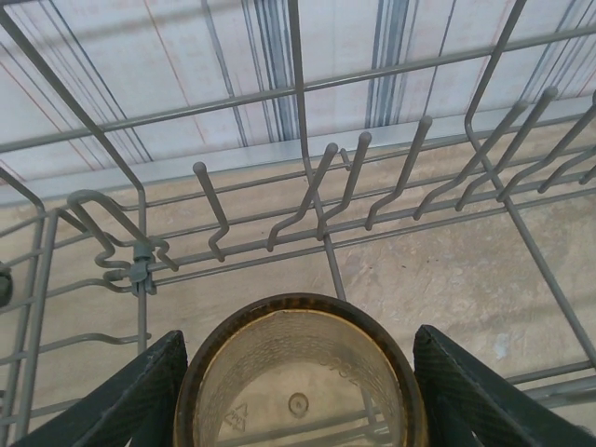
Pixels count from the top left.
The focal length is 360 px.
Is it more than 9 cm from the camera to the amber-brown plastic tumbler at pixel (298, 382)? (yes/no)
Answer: yes
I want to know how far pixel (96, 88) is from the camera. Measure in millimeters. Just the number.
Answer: 262
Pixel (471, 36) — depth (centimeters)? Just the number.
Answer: 26.2
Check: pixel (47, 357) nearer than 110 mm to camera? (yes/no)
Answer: no
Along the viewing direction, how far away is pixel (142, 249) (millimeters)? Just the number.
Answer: 214
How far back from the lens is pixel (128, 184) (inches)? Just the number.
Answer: 12.2
